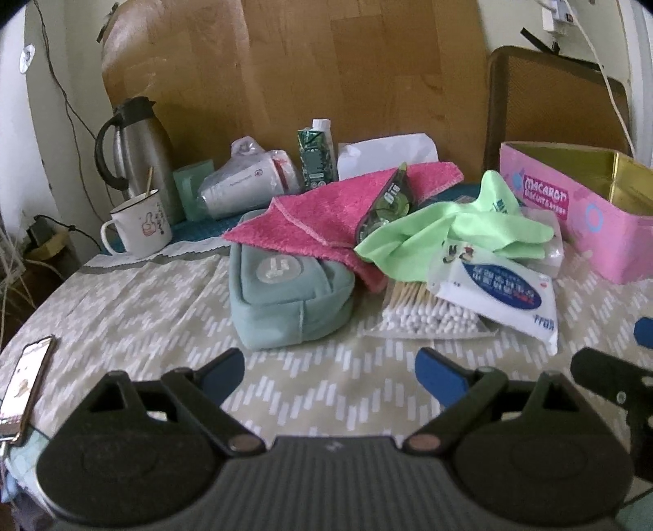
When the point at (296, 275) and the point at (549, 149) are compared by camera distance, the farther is the point at (549, 149).
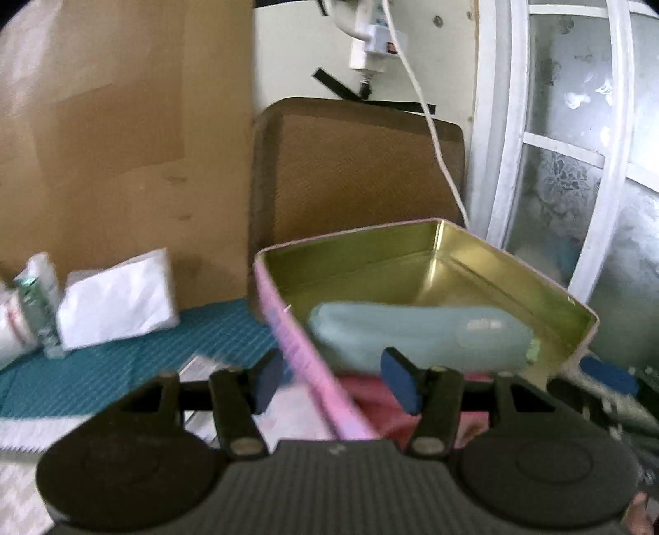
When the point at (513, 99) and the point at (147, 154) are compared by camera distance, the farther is the point at (513, 99).
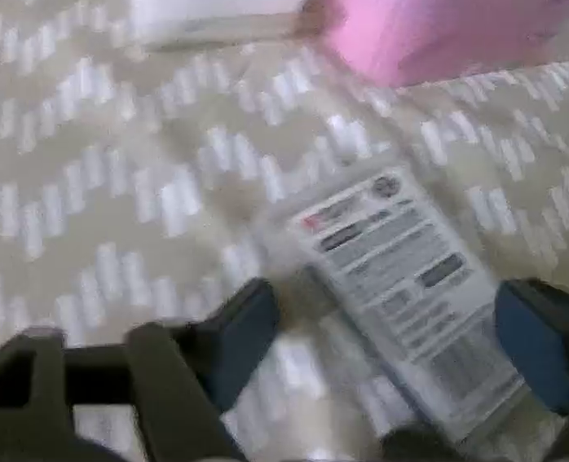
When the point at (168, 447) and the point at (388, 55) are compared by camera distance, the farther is the point at (388, 55).
